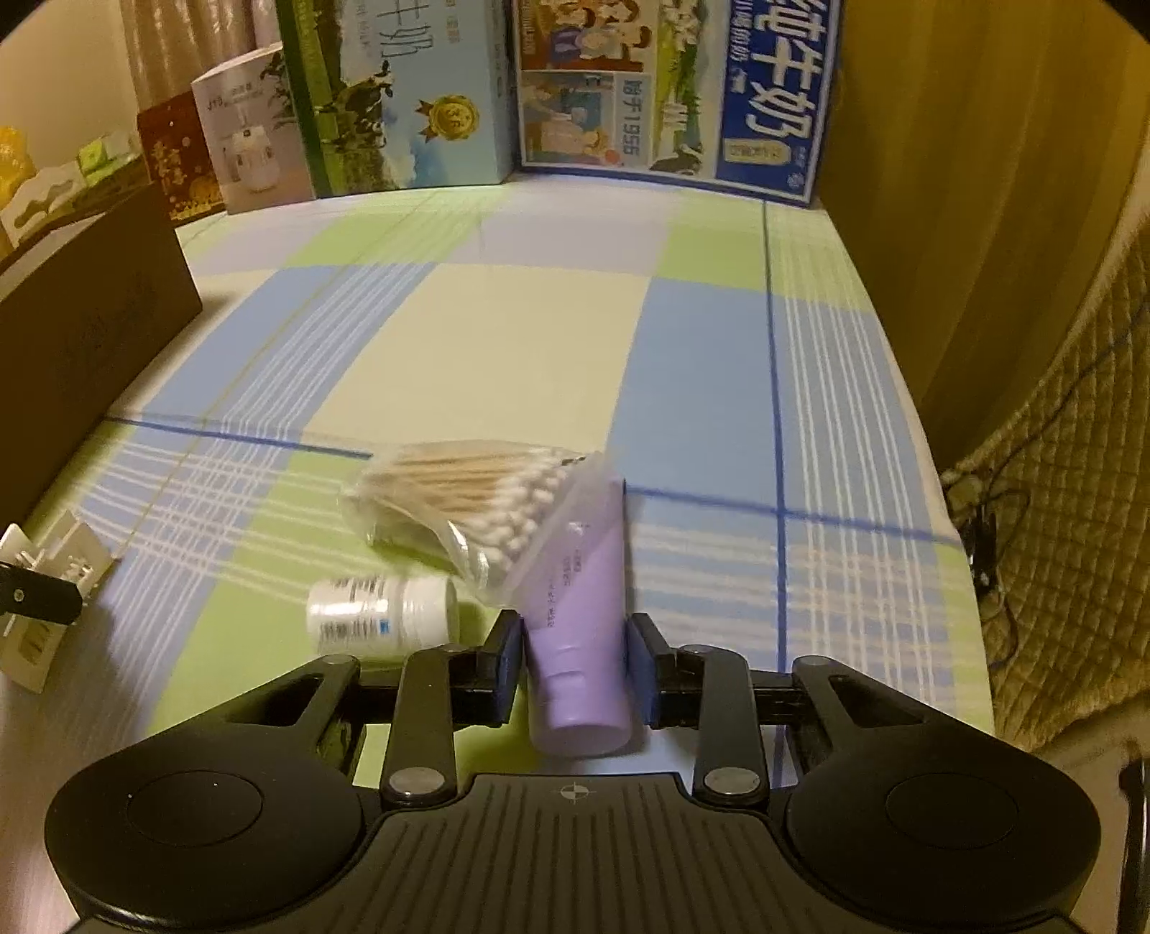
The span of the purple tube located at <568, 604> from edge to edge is 3 cm.
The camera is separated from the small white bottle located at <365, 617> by 16 cm.
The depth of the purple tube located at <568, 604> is 14 cm.
